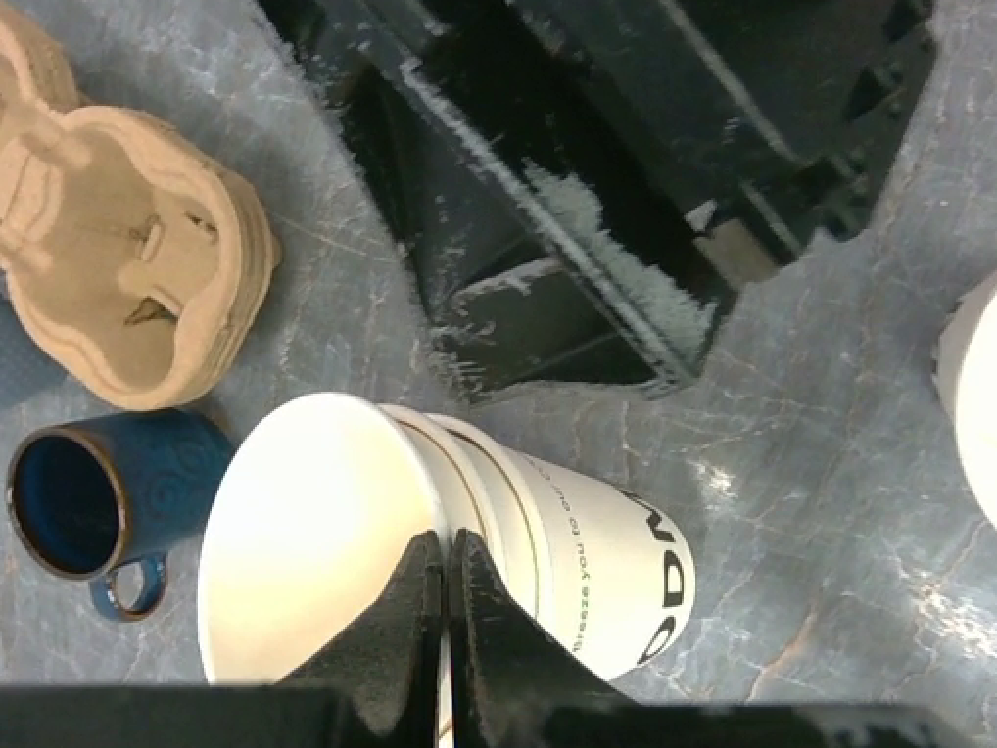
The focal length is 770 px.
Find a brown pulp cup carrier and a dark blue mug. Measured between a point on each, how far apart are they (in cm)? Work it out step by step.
Brown pulp cup carrier: pixel (140, 253), depth: about 33.9 cm
Dark blue mug: pixel (122, 508), depth: about 29.2 cm
Gap across the image: about 11.0 cm
Depth gap = 33.9 - 29.2 = 4.7 cm
Distance = sqrt(gap across the image^2 + depth gap^2) = sqrt(11.0^2 + 4.7^2) = 12.0 cm
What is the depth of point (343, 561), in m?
0.208
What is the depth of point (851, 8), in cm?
8.9
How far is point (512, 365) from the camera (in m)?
0.143
